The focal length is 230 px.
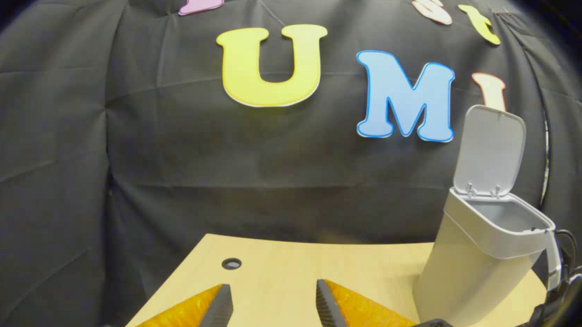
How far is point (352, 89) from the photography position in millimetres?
619

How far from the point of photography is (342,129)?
64.3 centimetres

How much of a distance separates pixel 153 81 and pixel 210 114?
0.27m

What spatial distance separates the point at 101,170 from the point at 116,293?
0.64m

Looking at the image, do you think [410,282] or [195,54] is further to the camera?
[195,54]

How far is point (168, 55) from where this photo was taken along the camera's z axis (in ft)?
1.99

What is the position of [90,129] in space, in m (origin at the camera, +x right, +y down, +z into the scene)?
(-0.733, -0.178, 0.575)

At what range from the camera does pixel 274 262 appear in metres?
0.57

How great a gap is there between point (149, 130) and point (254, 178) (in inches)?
16.73

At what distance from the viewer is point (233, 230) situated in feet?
2.35

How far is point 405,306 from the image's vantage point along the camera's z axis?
0.37 meters

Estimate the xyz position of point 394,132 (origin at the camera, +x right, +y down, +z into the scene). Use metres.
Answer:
(0.315, -0.113, 0.621)

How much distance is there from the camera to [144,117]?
651mm

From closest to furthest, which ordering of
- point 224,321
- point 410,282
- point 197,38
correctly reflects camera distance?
1. point 224,321
2. point 410,282
3. point 197,38

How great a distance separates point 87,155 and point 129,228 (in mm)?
402

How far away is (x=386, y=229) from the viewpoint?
0.68 meters

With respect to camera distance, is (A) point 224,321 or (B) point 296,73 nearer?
(A) point 224,321

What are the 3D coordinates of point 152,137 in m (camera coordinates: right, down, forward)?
(-0.472, -0.115, 0.666)

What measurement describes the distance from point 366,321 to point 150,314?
48.9 cm

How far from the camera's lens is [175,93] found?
2.081 ft

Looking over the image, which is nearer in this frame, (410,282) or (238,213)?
(410,282)

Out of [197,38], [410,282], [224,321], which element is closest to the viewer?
[224,321]

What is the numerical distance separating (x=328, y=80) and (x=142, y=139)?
0.66 meters
